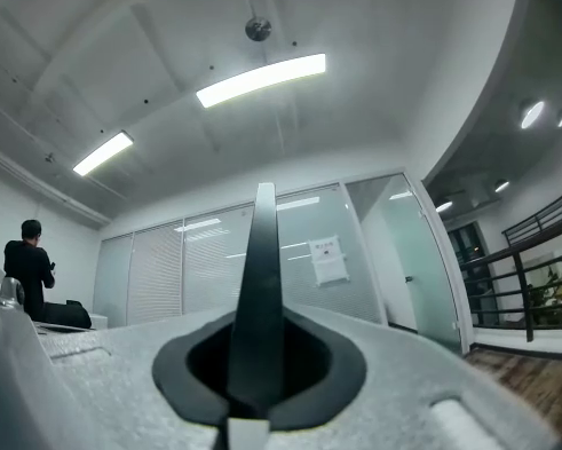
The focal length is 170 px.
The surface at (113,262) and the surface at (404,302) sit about 5092 mm from each other.
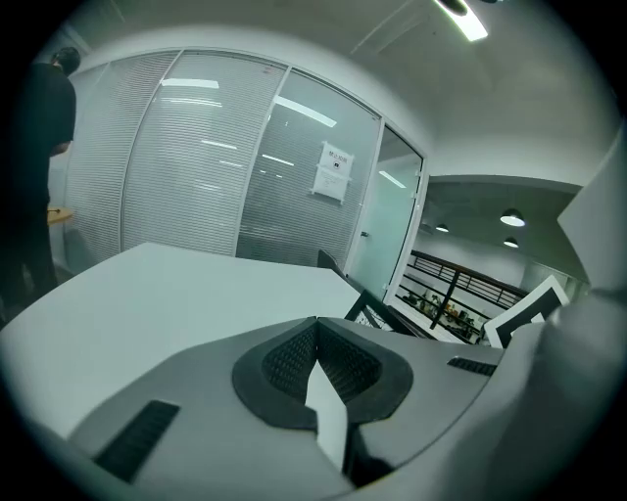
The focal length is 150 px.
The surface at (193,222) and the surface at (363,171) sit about 1691 mm from each other.
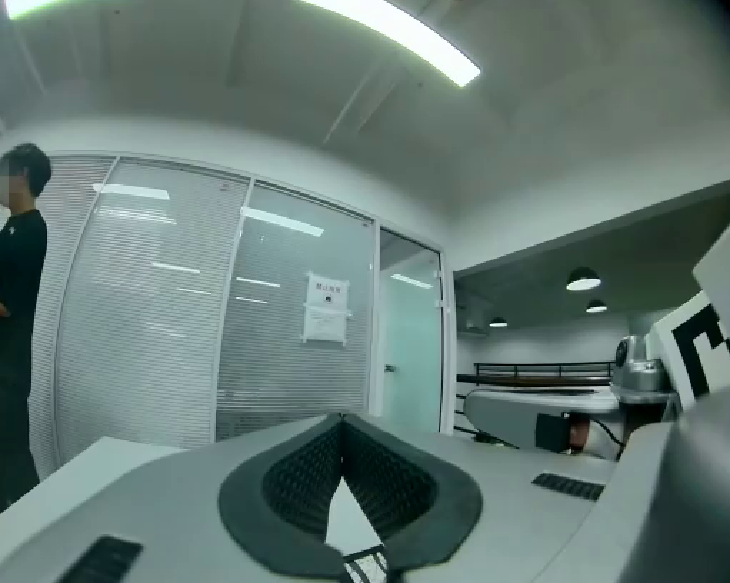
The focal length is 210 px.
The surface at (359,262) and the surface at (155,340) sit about 1630 mm from each other.
